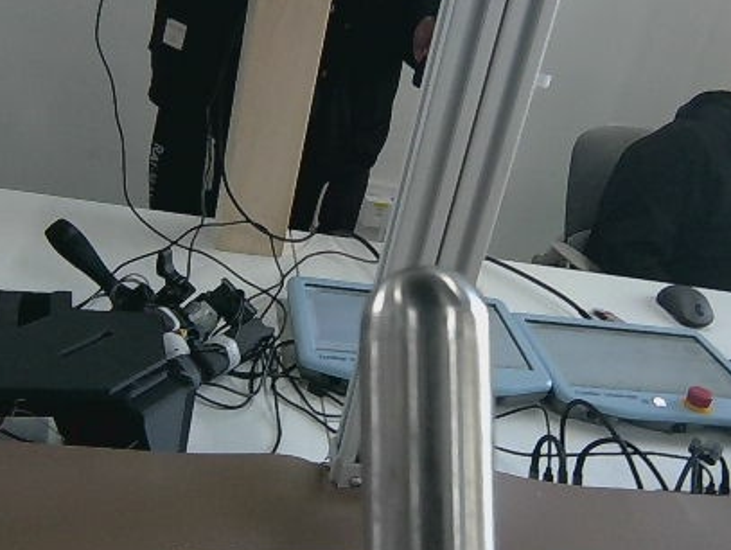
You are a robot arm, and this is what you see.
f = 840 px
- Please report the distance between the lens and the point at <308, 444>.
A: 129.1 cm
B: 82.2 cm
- B
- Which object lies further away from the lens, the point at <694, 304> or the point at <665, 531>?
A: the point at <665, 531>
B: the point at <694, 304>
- B
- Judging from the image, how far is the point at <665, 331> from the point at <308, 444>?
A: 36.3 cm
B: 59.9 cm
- B
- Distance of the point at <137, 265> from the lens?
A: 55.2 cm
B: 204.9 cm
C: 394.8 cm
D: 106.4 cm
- D
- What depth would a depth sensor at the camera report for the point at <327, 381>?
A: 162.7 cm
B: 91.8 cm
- B
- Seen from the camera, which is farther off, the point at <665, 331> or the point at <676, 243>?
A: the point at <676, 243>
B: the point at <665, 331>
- A
